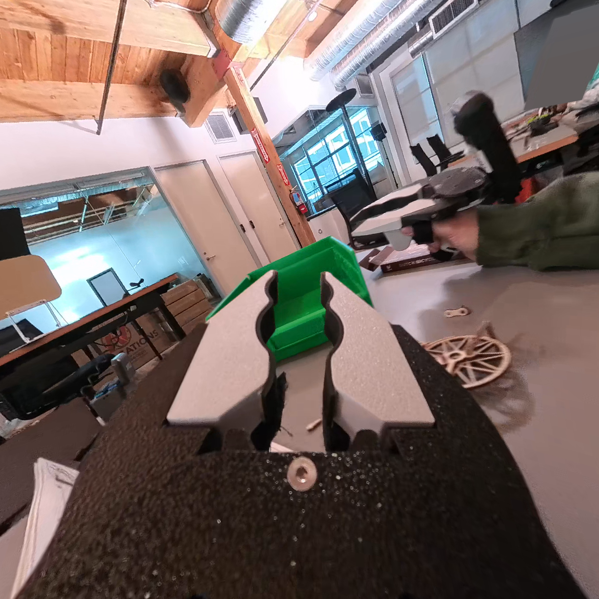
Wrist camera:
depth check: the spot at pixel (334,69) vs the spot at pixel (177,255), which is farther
spot at pixel (334,69)
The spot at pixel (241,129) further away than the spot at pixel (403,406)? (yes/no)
Yes.
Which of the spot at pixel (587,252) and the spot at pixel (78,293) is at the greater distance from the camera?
spot at pixel (78,293)
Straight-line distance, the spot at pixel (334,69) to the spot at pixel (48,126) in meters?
4.54
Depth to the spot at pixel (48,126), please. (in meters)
2.94
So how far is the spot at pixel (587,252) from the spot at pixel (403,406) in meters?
0.32
